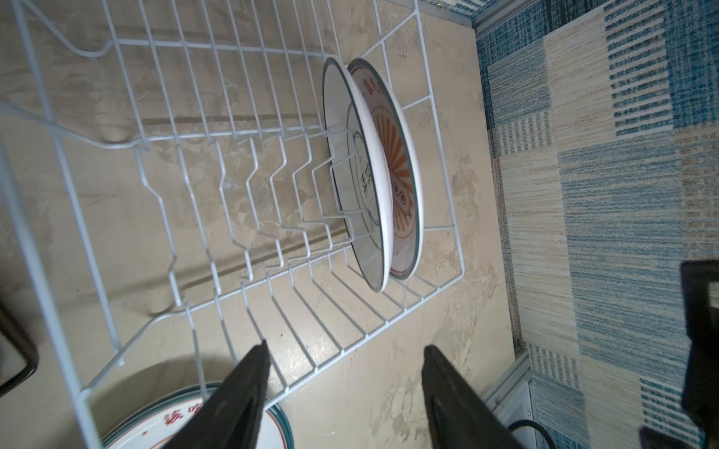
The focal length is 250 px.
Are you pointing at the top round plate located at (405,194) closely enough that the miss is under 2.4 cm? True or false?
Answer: false
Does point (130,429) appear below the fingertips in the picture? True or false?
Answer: true
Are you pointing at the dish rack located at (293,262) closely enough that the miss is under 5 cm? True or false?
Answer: false
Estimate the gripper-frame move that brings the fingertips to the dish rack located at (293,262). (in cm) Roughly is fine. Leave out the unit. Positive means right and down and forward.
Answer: -6, 10, 19
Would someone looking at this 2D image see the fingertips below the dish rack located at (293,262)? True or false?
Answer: true
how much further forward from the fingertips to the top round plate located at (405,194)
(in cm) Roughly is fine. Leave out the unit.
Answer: 10
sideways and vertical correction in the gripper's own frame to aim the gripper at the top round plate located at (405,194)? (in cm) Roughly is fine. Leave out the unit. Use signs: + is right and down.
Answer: 4, -2
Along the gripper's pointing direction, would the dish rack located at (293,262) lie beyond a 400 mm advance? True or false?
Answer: false
